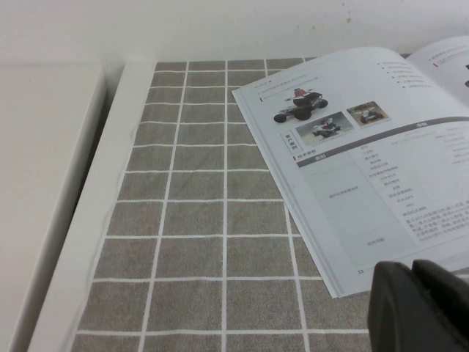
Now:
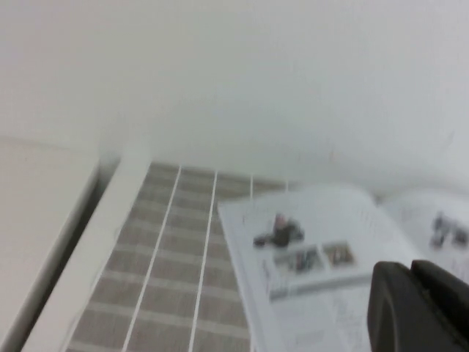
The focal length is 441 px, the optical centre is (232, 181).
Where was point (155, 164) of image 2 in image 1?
[161, 65]
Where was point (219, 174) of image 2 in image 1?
[229, 63]
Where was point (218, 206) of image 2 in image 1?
[232, 91]
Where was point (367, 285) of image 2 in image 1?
[400, 135]
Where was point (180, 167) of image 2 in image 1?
[188, 63]
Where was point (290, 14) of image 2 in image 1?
out of view
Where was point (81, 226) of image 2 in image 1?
[99, 136]
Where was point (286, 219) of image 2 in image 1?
[306, 91]
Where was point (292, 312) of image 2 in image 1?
[323, 173]
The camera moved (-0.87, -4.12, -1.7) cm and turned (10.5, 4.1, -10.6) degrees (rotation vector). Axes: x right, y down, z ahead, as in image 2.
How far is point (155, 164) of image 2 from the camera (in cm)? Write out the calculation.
Same point in image 1: (161, 65)
Lens distortion: small
Corrected for the turn = (161, 65) rotated by (-10.5, -4.1, 10.6) degrees = (146, 133)
Parallax in y = 133 - 164 = -31 px
Pixels from centre = 133 - 181 = -48 px
Depth = (focal length * move down - pixels from centre * move ahead) / parallax = (441 * (-4.12) - (-48) * (-1.7)) / (-31) = (-1816.92 - 81.6) / (-31) = -1898.52 / (-31) = 61.2 cm
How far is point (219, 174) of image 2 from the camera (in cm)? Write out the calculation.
Same point in image 1: (229, 63)
Lens distortion: small
Corrected for the turn = (229, 63) rotated by (-10.5, -4.1, 10.6) degrees = (212, 144)
Parallax in y = 144 - 174 = -30 px
Pixels from centre = 144 - 181 = -37 px
Depth = (focal length * move down - pixels from centre * move ahead) / parallax = (441 * (-4.12) - (-37) * (-1.7)) / (-30) = (-1816.92 - 62.9) / (-30) = -1879.82 / (-30) = 62.7 cm
